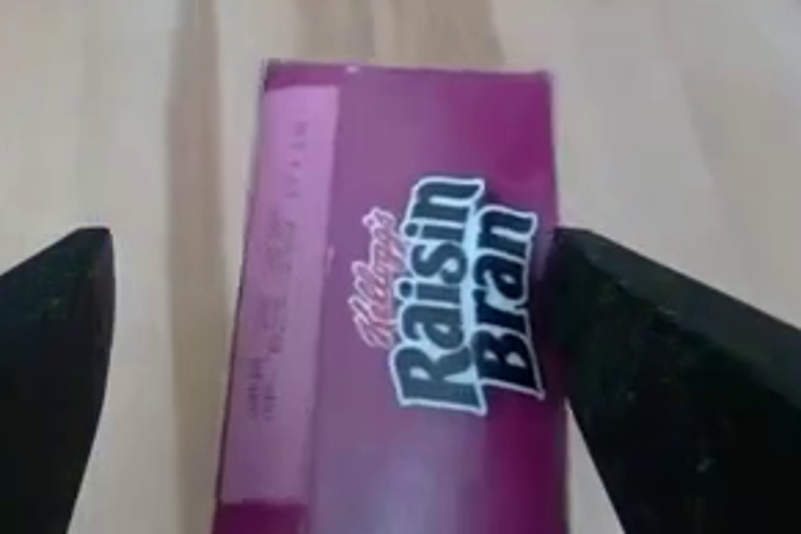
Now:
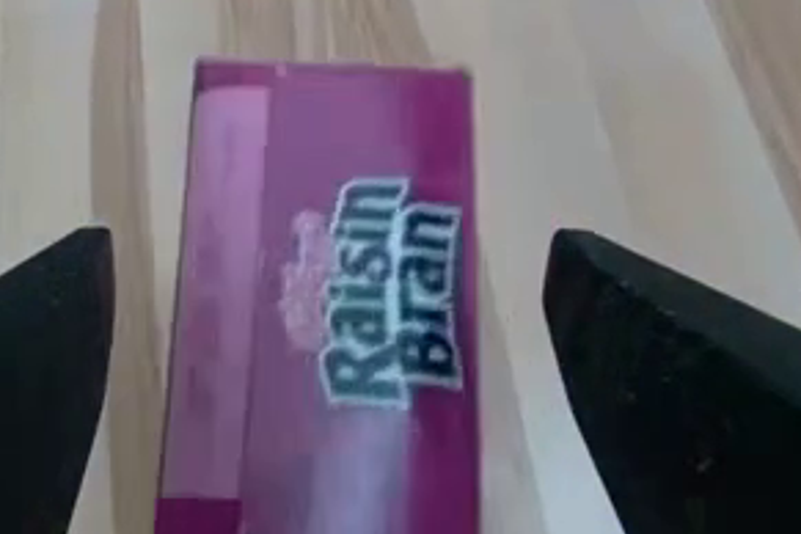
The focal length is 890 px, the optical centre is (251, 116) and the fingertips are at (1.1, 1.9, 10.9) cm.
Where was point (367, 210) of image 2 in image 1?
[440, 209]
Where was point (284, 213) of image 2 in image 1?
[354, 210]
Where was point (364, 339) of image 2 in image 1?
[438, 340]
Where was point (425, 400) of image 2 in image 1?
[503, 406]
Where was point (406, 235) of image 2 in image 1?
[481, 236]
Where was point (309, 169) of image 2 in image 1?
[380, 167]
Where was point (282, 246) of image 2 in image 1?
[351, 243]
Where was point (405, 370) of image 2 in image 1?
[482, 374]
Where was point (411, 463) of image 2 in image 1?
[488, 474]
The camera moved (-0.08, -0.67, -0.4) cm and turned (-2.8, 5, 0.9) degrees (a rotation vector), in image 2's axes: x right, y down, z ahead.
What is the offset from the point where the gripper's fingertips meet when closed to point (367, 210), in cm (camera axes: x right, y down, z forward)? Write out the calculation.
In image 1: (440, 209)
Lens distortion: small
Corrected for the turn = (440, 209) rotated by (2.8, -5, -0.9) degrees = (361, 162)
Parallax in y = 162 − 210 = -48 px
Pixels from centre = 162 − 116 = 46 px
Depth = (focal length × move down − pixels from centre × move ahead) ÷ parallax = (890 × (-0.67) − 46 × (-0.4)) ÷ (-48) = (-596.3 − (-18.4)) ÷ (-48) = -577.9 ÷ (-48) = 12.0 cm
Right of the camera = (x − centre x) × depth ÷ focal length = (367 − 251) × 12.0 ÷ 890 = 1.6 cm
Down from the camera = (y − centre y) × depth ÷ focal length = (210 − 116) × 12.0 ÷ 890 = 1.3 cm
From the fingertips = (right, down, depth) − fingertips = (1.6, 1.3, 12.0) − (1.1, 1.9, 10.9) = (0.5, -0.6, 1.1) cm
Between the fingers? maybe
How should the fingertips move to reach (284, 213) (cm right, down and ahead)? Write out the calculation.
In image 1: (354, 210)
Lens distortion: small
Corrected for the turn = (354, 210) rotated by (2.8, -5, -0.9) degrees = (277, 165)
Parallax in y = 165 − 213 = -48 px
Pixels from centre = 165 − 116 = 49 px
Depth = (focal length × move down − pixels from centre × move ahead) ÷ parallax = (890 × (-0.67) − 49 × (-0.4)) ÷ (-48) = (-596.3 − (-19.6)) ÷ (-48) = -576.7 ÷ (-48) = 12.0 cm
Right of the camera = (x − centre x) × depth ÷ focal length = (284 − 251) × 12.0 ÷ 890 = 0.4 cm
Down from the camera = (y − centre y) × depth ÷ focal length = (213 − 116) × 12.0 ÷ 890 = 1.3 cm
From the fingertips = (right, down, depth) − fingertips = (0.4, 1.3, 12.0) − (1.1, 1.9, 10.9) = (-0.7, -0.6, 1.1) cm
Between the fingers? maybe
